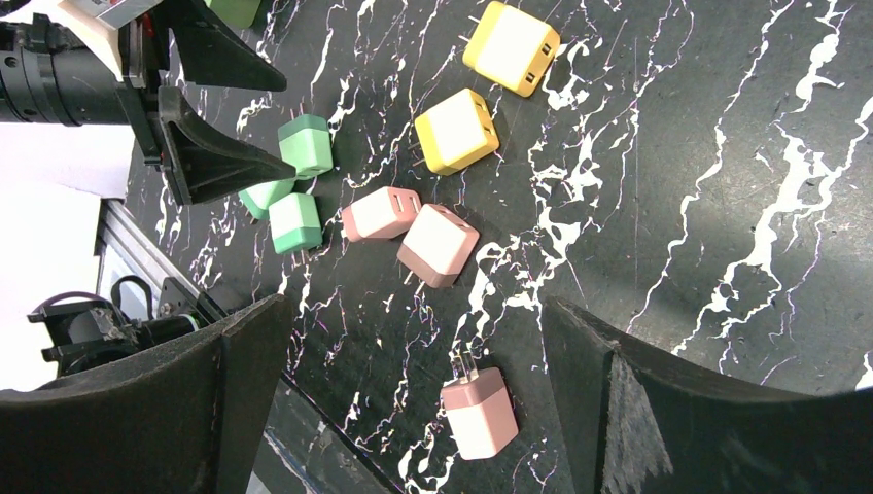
**Question:** Which way would you flick the yellow plug at (514,43), right or left from the camera's view, to widen its gap to the pink plug at (380,215)?
**Answer:** Right.

**Question:** Suppose you tipped the photo onto its side so its top edge faced right. Which of the yellow plug at (514,43) or the green plug at (304,136) would sit nearer the left edge?
**Answer:** The green plug.

**Question:** To put the green plug at (304,136) dead centre, is aiming the camera a bit more to the left the correct fix?
**Answer:** Yes.

**Question:** Would pushing the green plug at (304,136) toward the gripper mean moving it rightward in the camera's view?
**Answer:** Yes.

**Question:** To push the pink plug at (380,215) away from the yellow plug at (514,43), which side of the pink plug at (380,215) does my hand go on, left or right, from the camera's view?
**Answer:** Right.

